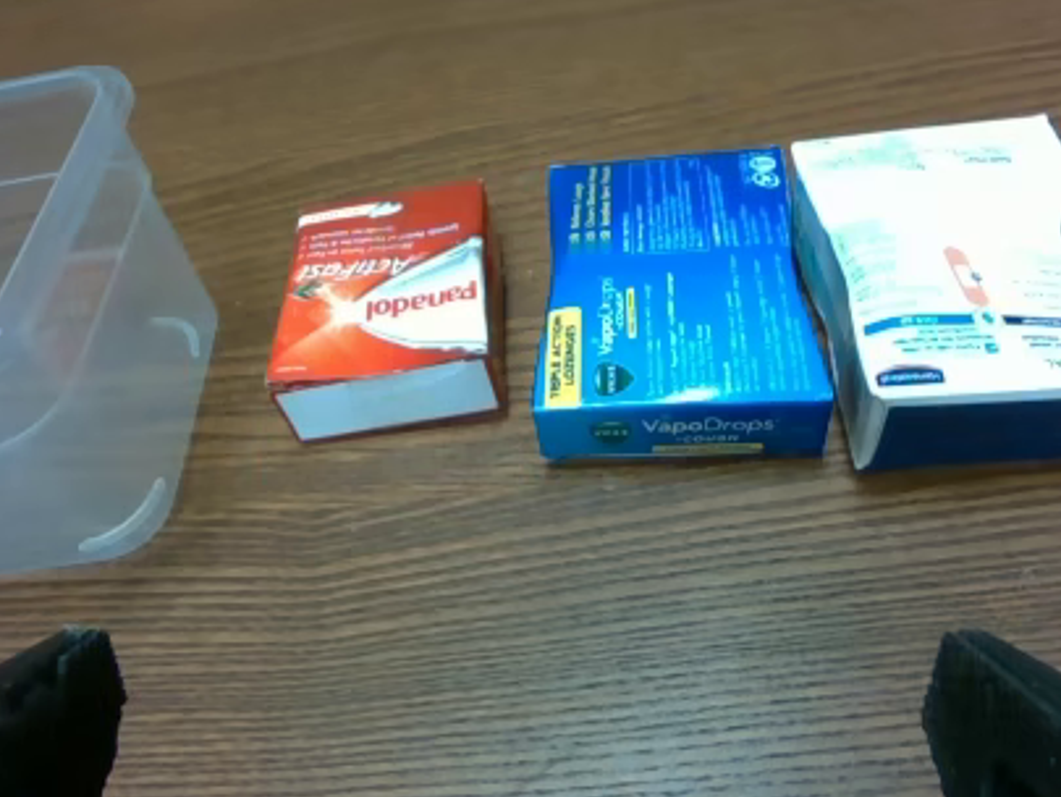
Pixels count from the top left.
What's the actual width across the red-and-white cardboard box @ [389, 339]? 0.07 m
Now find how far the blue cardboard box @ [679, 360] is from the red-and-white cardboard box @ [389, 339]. 0.09 m
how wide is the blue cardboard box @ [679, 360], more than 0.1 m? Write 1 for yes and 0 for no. 0
